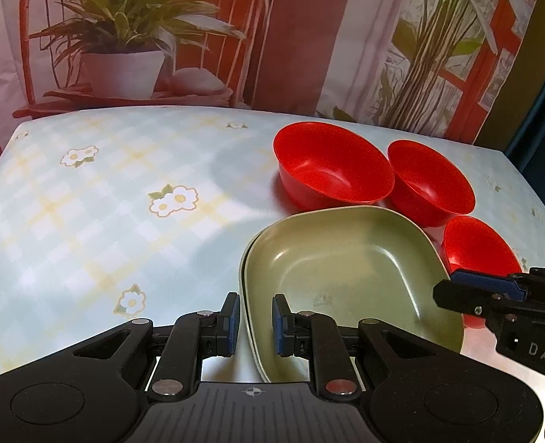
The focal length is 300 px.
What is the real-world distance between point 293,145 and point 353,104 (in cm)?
27.4

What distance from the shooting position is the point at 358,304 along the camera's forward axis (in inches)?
7.70

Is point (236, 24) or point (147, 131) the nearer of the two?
point (147, 131)

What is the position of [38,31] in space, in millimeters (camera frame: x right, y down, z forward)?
(-359, -306, 278)

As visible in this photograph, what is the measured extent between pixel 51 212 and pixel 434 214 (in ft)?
1.183

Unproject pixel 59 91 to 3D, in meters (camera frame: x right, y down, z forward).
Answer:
(-0.360, -0.228, 0.372)

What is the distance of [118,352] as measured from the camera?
2.64 inches

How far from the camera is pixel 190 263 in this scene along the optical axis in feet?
0.711

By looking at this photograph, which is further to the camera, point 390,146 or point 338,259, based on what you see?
point 390,146

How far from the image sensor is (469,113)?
1.590 feet

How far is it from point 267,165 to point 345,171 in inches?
3.23

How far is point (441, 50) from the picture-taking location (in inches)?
15.21

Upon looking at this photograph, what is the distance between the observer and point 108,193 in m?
0.244

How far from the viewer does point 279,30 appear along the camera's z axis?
0.371 metres

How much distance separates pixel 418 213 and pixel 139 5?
17.46 inches

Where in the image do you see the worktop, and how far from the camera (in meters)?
(102, 216), 0.226 meters

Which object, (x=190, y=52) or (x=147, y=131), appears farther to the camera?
(x=190, y=52)

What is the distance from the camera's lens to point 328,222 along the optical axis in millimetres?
216
